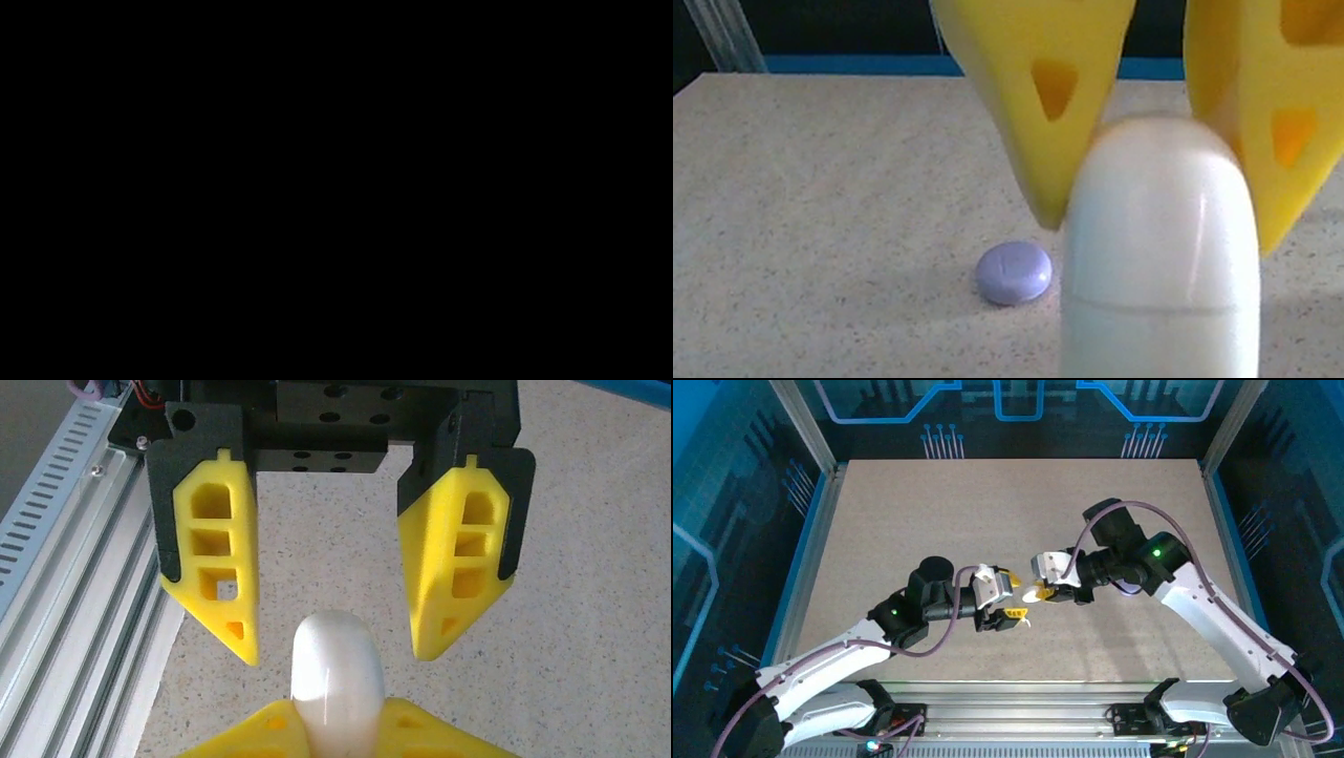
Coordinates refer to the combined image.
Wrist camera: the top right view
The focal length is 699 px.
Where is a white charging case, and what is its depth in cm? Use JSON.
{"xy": [1160, 367], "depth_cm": 6.4}
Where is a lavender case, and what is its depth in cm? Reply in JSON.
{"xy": [1015, 273], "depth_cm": 44.4}
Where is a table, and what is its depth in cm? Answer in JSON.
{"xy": [870, 367], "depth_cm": 42.3}
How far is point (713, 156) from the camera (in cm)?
63.2
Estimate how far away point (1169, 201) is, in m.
0.065
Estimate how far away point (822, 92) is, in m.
0.703
